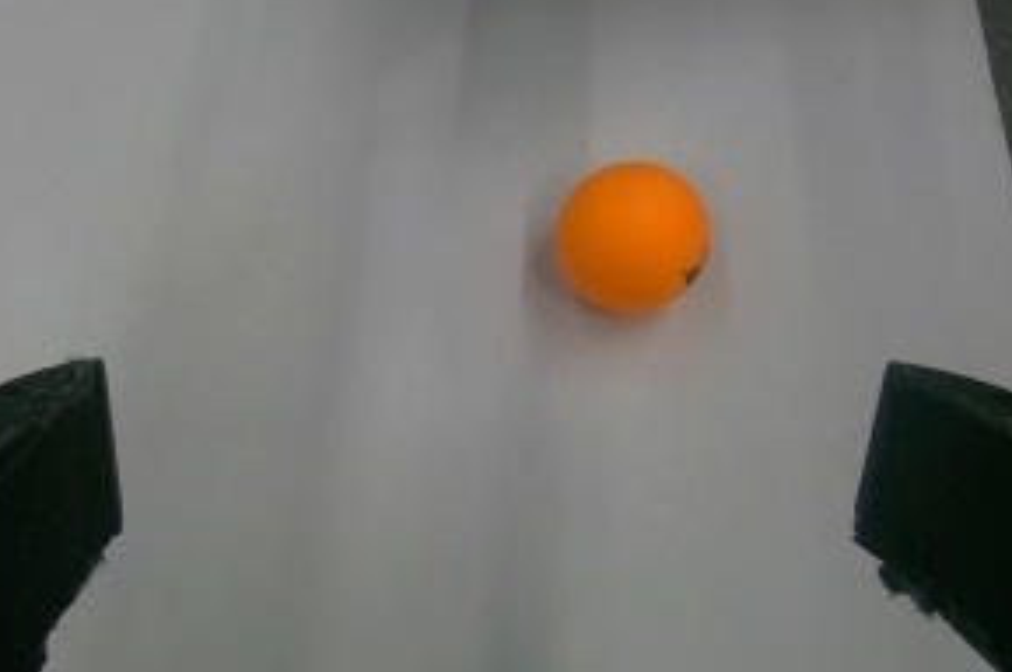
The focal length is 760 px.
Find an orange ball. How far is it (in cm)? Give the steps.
Position in the image: (635, 218)
Endpoints: (558, 238), (709, 238)
Span in pixels = 709 − 558 = 151 px
Physical span ≈ 3.8 cm
Depth = focal length × physical span / span in pixels = 760 × 3.8 / 151 = 19.1 cm
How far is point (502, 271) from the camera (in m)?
0.226
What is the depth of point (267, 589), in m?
0.203
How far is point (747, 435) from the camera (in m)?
0.201
